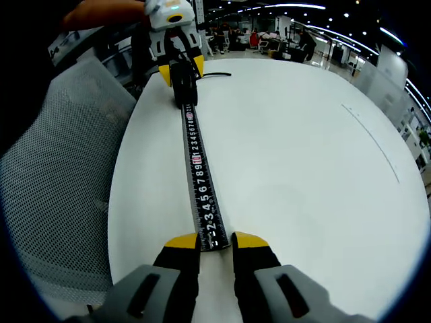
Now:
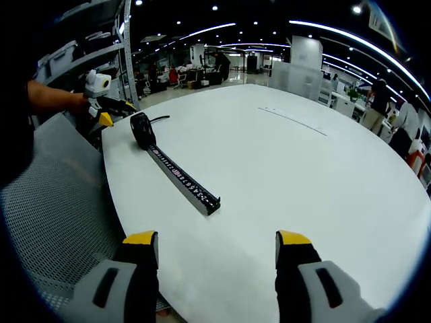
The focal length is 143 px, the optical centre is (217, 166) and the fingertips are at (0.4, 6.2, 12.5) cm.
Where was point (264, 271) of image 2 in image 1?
out of view
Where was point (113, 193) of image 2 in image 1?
[118, 159]
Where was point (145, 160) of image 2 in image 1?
[174, 124]
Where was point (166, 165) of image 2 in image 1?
[189, 141]
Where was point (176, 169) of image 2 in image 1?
[200, 152]
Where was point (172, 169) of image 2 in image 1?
[195, 151]
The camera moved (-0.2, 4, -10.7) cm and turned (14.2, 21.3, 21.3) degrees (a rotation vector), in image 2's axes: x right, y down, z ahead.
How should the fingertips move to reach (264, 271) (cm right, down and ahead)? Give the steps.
Match in image 1: out of view, so can't triangulate
Depth by eye ≈ 13.1 cm
Right of the camera ≈ 5.6 cm
Down from the camera ≈ 12.7 cm
From the fingertips = (right, down, depth) - fingertips = (5.6, 12.7, 13.1) - (0.4, 6.2, 12.5) = (5.2, 6.5, 0.6) cm
Would closing now pinch that exact spot? no
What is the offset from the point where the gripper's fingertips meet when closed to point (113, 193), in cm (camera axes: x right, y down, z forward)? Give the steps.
Match in image 1: (118, 159)
Lens distortion: large, but it mostly cancels out here
Without the rotation = (118, 159) rotated by (-14.2, -21.3, -21.3) degrees = (9, 271)
Disparity in x = 9 - 113 = -104 px
Pixels from centre = 9 - 217 = -208 px
Depth = (focal length × move right - pixels from centre × move ahead) / disparity = (143 × (-0.2) - (-208) × (-10.7)) / (-104) = (-28.6 - 2225.6) / (-104) = -2254.2 / (-104) = 21.7 cm
Right of the camera ≈ -20.1 cm
Down from the camera ≈ 5.2 cm
From the fingertips = (right, down, depth) - fingertips = (-20.1, 5.2, 21.7) - (0.4, 6.2, 12.5) = (-20.5, -1.0, 9.2) cm
Would closing now pinch that exact spot? no
